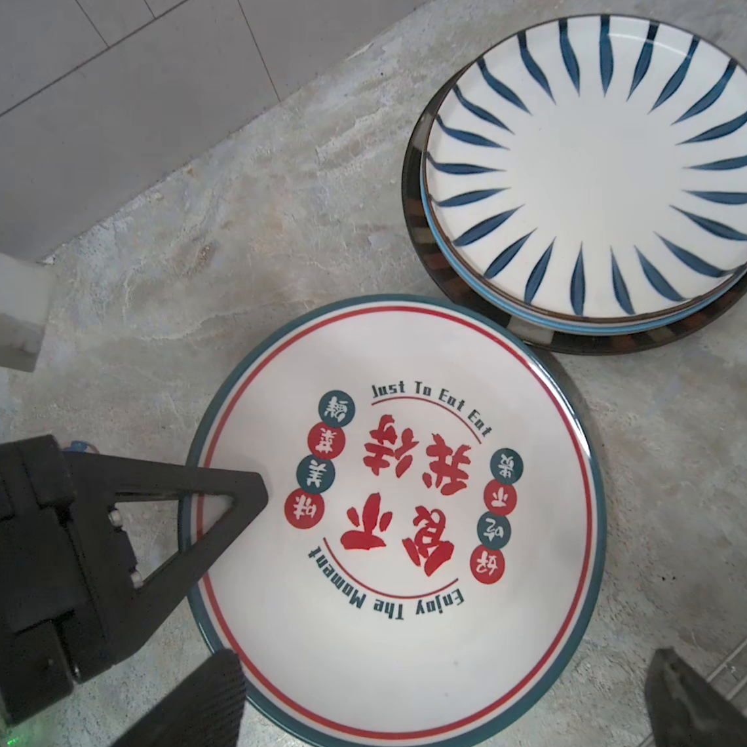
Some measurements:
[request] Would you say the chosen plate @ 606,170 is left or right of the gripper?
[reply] right
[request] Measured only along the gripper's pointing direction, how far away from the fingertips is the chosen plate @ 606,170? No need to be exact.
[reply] ~0.24 metres
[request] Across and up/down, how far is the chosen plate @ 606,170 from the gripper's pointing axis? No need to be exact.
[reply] right by 0.10 metres, up by 0.09 metres
